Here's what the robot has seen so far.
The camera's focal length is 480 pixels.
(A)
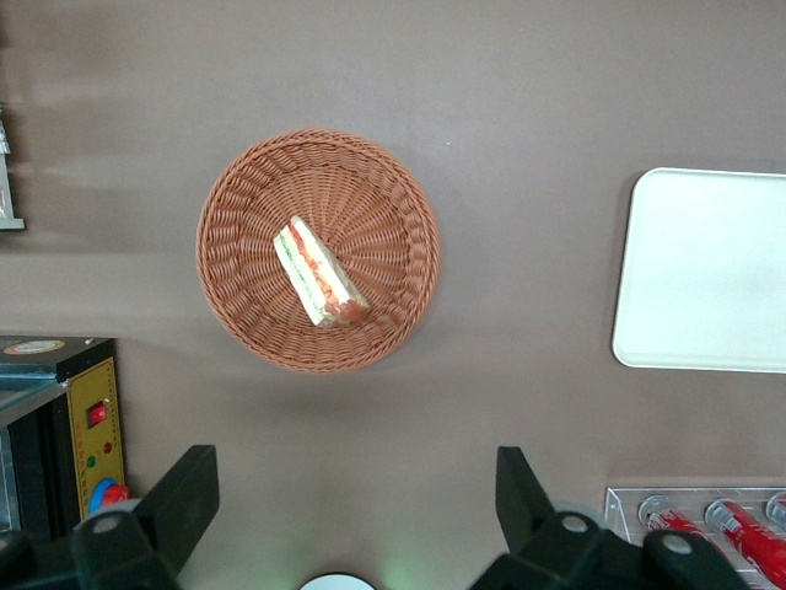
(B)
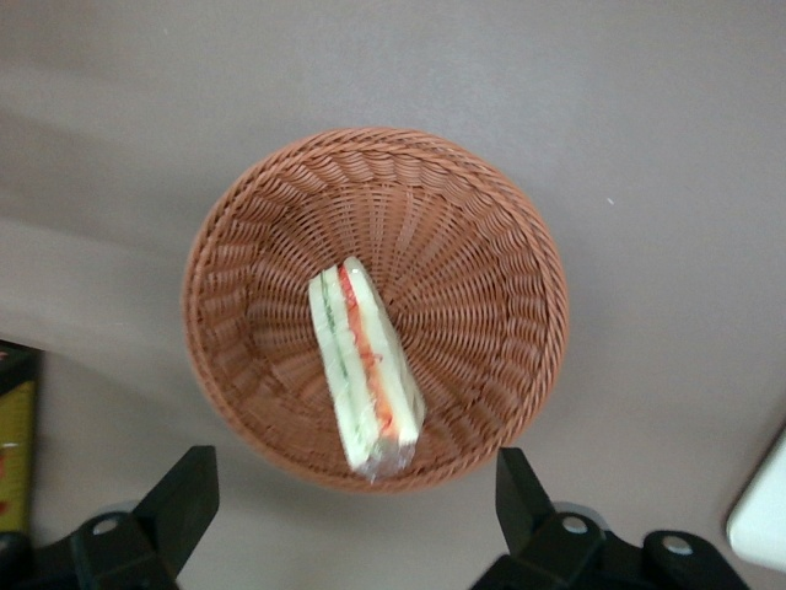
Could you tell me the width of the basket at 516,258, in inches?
roughly 11.4 in
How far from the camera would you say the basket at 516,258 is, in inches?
roughly 14.5 in
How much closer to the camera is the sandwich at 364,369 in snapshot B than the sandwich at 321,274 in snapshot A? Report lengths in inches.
7.9 in
